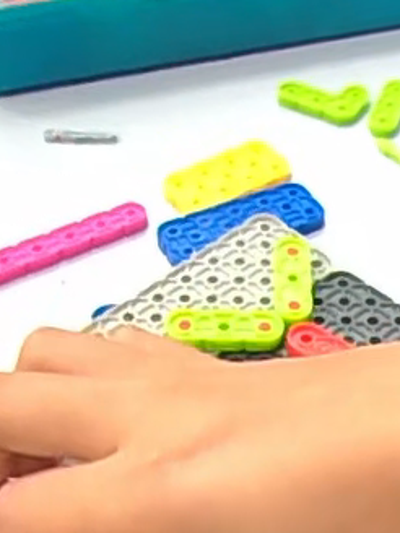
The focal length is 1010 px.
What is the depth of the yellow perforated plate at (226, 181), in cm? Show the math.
Edges: (164, 197), (283, 155)
Physical span ≈ 5.0 cm
Span in the image = √((283 − 164)² + (197 − 155)²) = 126 px
Depth = focal length × physical span ÷ span in the image = 1010 × 5.0 ÷ 126 = 40.1 cm
